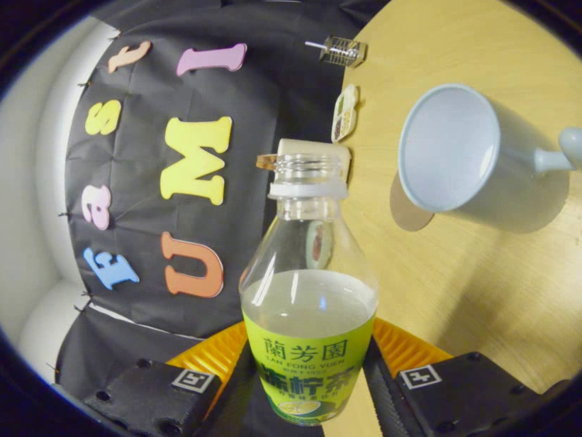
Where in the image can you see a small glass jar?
(340, 50)

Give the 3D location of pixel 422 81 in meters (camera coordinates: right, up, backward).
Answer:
(0.178, 0.225, -0.222)

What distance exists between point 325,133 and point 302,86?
21.1 centimetres

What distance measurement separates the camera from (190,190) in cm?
78.8

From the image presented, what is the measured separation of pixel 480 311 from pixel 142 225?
1068 millimetres

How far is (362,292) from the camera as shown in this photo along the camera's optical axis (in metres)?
0.08

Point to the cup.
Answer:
(454, 151)

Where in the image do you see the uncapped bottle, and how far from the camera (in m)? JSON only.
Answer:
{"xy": [307, 303], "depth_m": 0.077}

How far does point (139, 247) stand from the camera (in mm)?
859

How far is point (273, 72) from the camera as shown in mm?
634

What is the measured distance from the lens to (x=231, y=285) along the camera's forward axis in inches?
34.75

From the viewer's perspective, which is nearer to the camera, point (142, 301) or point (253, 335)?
point (253, 335)

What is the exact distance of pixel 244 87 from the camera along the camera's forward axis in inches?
25.90

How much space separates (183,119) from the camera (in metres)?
0.71

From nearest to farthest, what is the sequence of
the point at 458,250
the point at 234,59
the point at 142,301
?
the point at 458,250 < the point at 234,59 < the point at 142,301

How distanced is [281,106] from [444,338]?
787 mm

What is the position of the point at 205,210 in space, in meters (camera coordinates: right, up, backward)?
(-0.317, 0.035, -0.803)

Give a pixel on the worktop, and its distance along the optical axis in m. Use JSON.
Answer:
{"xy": [489, 283], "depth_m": 0.118}

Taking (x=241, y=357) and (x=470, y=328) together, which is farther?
(x=470, y=328)

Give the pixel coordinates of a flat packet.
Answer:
(344, 113)

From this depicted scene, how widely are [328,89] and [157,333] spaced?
4.619ft

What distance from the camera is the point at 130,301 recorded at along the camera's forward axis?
94.2 cm
